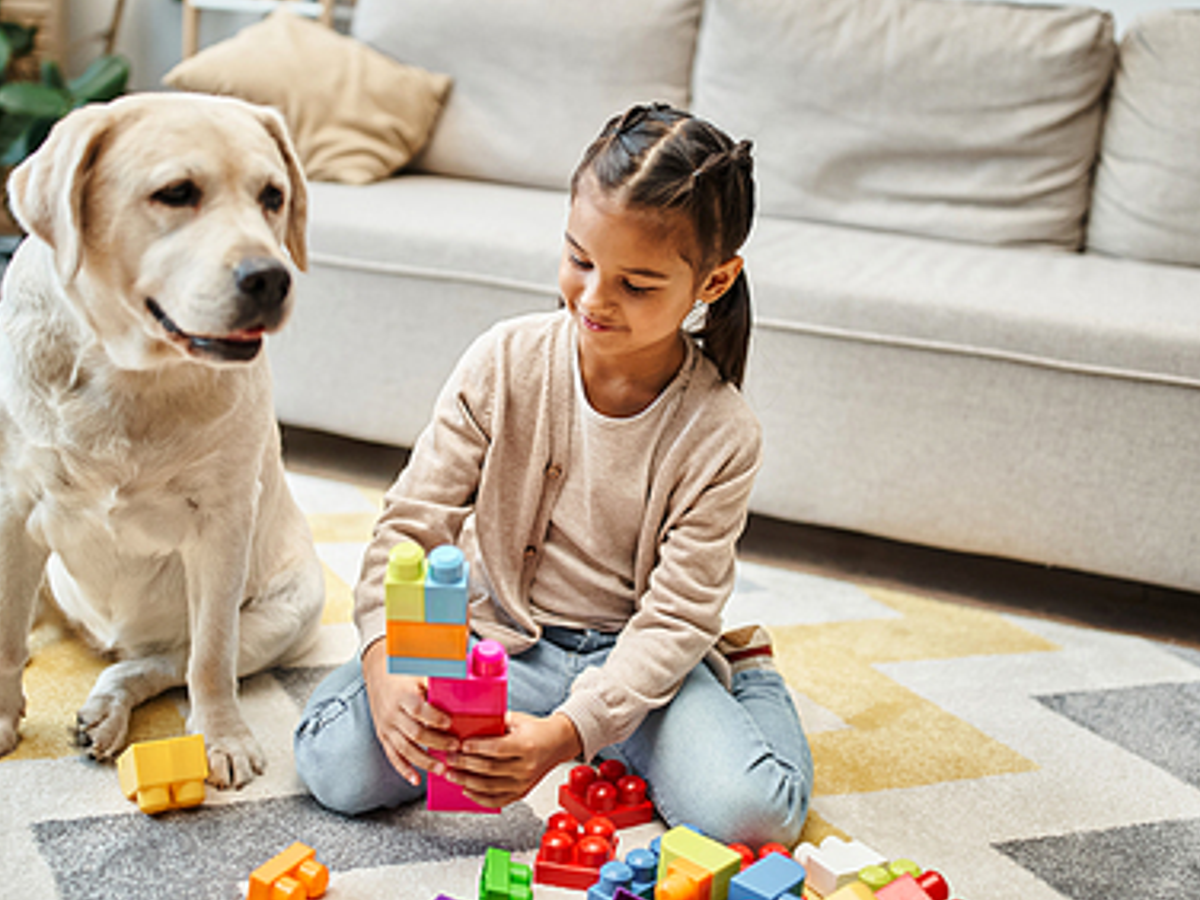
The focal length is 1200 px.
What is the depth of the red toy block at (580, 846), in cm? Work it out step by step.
Edges: (537, 853), (615, 853)
Actual size ≈ 7.8 cm
Size in the image = 615 - 537 = 78 px
Depth = focal length × actual size / size in the image = 1200 × 7.8 / 78 = 120.0 cm
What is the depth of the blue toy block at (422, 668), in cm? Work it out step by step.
Edges: (387, 664), (467, 670)
Actual size ≈ 7.1 cm
Size in the image = √((467 - 387)² + (670 - 664)²) = 80 px
Depth = focal length × actual size / size in the image = 1200 × 7.1 / 80 = 106.5 cm
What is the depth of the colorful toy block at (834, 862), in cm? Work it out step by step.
Edges: (805, 884), (872, 848)
Actual size ≈ 7.6 cm
Size in the image = √((872 - 805)² + (884 - 848)²) = 76 px
Depth = focal length × actual size / size in the image = 1200 × 7.6 / 76 = 120.0 cm
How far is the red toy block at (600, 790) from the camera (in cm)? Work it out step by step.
Edges: (558, 801), (651, 801)
Actual size ≈ 10.4 cm
Size in the image = 651 - 558 = 93 px
Depth = focal length × actual size / size in the image = 1200 × 10.4 / 93 = 134.2 cm
